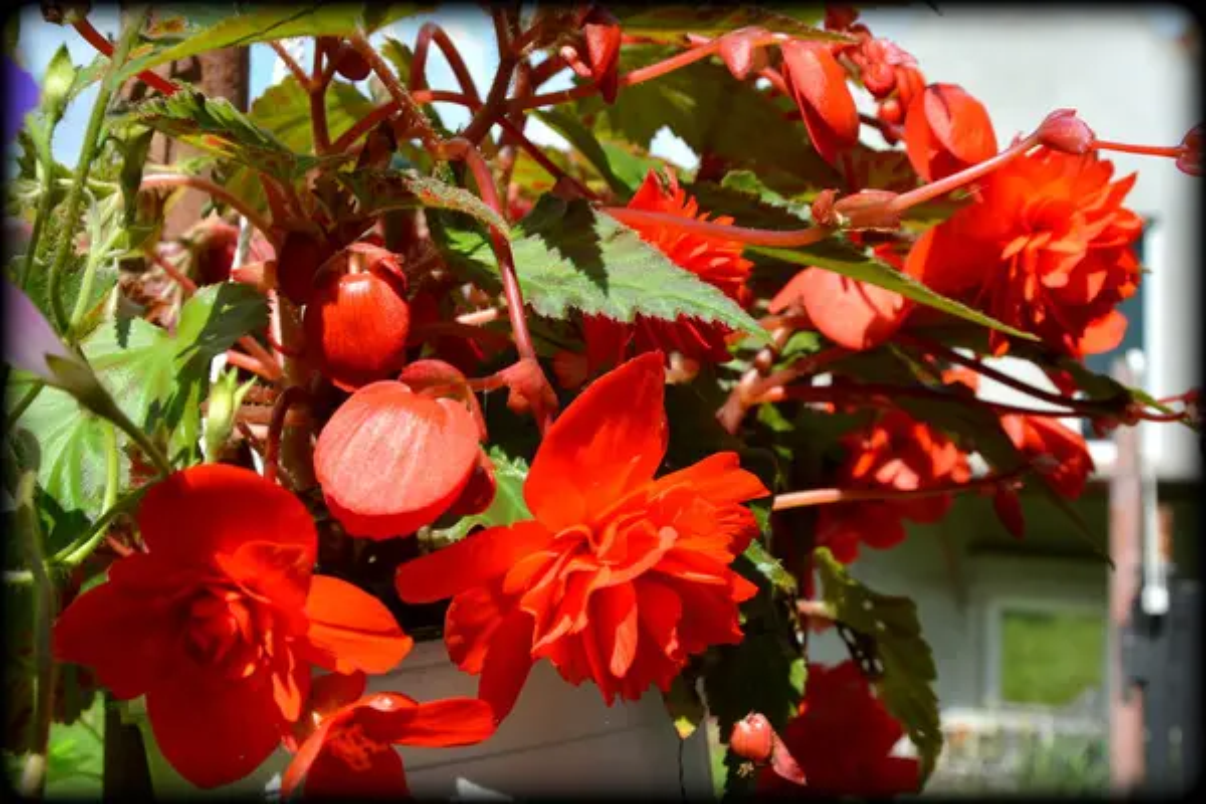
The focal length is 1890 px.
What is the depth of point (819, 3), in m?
0.66
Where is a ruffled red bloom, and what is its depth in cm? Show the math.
Pixel: (597, 553)
Opposite edges: (465, 670), (734, 453)
Span in pixels = sqrt((734 - 465)^2 + (670 - 453)^2) = 346 px
Physical span: about 8.9 cm
Distance from the camera = focal length * physical span / span in pixels = 1890 * 8.9 / 346 = 48.6 cm
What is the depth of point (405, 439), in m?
0.47
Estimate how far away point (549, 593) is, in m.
0.48
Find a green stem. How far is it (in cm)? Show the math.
Pixel: (41, 636)
Opposite edges: (33, 471), (41, 796)
Span in pixels = sqrt((41 - 33)^2 + (796 - 471)^2) = 325 px
Physical span: about 7.5 cm
Distance from the camera = focal length * physical span / span in pixels = 1890 * 7.5 / 325 = 43.6 cm
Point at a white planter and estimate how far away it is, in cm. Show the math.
Pixel: (525, 742)
Opposite edges: (151, 750), (706, 746)
Span in pixels = sqrt((706 - 151)^2 + (750 - 746)^2) = 555 px
Physical span: about 17.0 cm
Distance from the camera = focal length * physical span / span in pixels = 1890 * 17.0 / 555 = 57.9 cm
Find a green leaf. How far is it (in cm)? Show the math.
Pixel: (593, 268)
Opposite edges: (433, 228), (762, 332)
Span in pixels = sqrt((762 - 433)^2 + (332 - 228)^2) = 345 px
Physical span: about 9.7 cm
Distance from the camera = focal length * physical span / span in pixels = 1890 * 9.7 / 345 = 53.1 cm
